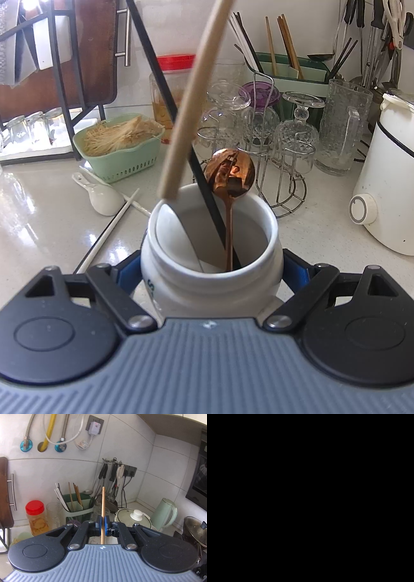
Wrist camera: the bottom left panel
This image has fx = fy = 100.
(1) Camera-to-white cooker lid at (133, 517) range?
Solution: 39.3 centimeters
(2) In terms of distance from the camera, does the red-lidded jar at (35, 517) exceed the green utensil holder at (83, 507)? Write 1 for yes and 0 for no.
Solution: 0
(3) So which is further, point (82, 458) or the pale green kettle at (164, 513)?
Solution: the pale green kettle at (164, 513)
(4) point (136, 451) or point (33, 448) nearer to camera
Solution: point (33, 448)
(5) Let me know the depth of point (49, 510).
Solution: 37.1 centimeters
(6) Which is the closer of the two, point (57, 439) or point (51, 497)?
Solution: point (57, 439)
(7) Work out how far point (182, 503) is from the camera's viewpoint.
Solution: 67.6 centimeters
